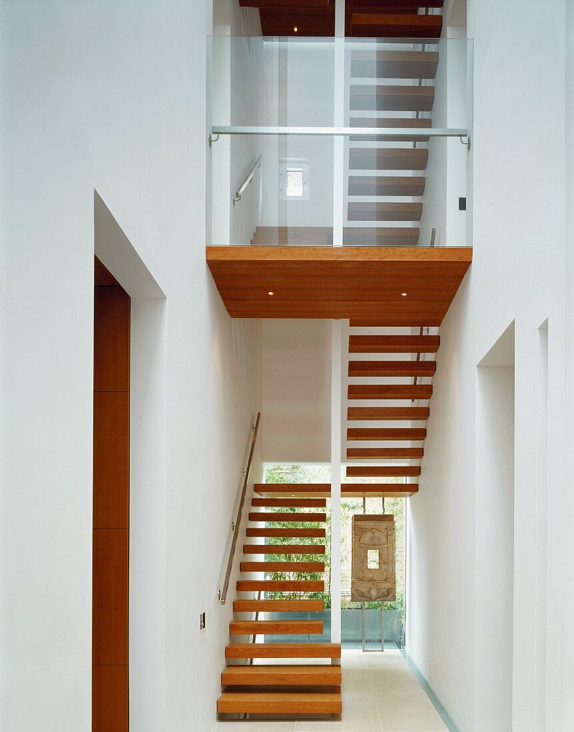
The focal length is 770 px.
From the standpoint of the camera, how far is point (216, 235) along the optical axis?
19.3 ft

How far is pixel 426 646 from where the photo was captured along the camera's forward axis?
8.36 meters

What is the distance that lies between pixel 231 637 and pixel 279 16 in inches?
266

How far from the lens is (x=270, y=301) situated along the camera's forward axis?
6926 mm

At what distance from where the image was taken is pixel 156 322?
421cm

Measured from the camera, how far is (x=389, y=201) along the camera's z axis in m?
5.92

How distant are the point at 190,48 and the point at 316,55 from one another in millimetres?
1278

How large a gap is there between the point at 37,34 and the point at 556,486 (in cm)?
265

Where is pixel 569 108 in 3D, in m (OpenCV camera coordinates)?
(1.12, -1.02, 3.06)

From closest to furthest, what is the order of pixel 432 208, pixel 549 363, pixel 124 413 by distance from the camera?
pixel 549 363 < pixel 124 413 < pixel 432 208

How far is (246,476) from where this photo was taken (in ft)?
27.7

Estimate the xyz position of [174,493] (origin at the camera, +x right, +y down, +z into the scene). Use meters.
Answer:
(-0.64, 0.73, 4.39)

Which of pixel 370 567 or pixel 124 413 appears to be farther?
pixel 370 567

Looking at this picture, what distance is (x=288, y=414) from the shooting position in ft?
35.8

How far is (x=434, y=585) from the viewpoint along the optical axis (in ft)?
26.0

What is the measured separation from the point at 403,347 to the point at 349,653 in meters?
4.53

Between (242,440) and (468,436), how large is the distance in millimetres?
3296

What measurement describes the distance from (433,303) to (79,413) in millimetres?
4834

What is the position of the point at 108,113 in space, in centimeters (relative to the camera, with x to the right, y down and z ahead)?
(-68, -96, 293)

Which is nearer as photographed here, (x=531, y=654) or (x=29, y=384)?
(x=29, y=384)

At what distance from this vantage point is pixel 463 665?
577 centimetres

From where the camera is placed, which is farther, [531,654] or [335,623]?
[335,623]

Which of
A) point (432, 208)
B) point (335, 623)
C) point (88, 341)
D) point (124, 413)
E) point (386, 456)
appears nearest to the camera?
point (88, 341)
